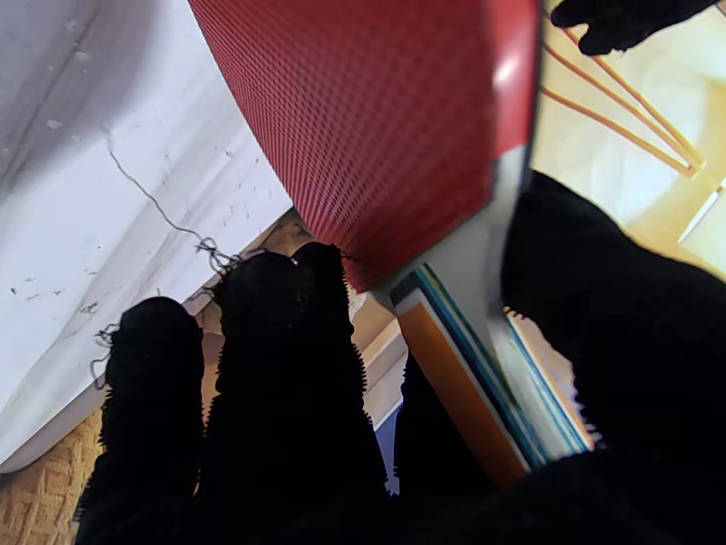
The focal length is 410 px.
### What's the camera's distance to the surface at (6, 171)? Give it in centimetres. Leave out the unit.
16.1

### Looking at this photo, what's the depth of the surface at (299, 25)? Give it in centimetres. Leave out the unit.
8.1

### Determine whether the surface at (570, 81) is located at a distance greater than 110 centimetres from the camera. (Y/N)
N

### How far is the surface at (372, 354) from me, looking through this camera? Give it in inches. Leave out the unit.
20.9

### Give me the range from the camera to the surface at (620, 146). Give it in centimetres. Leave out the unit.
64.5

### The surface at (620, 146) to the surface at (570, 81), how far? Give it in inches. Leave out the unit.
5.0

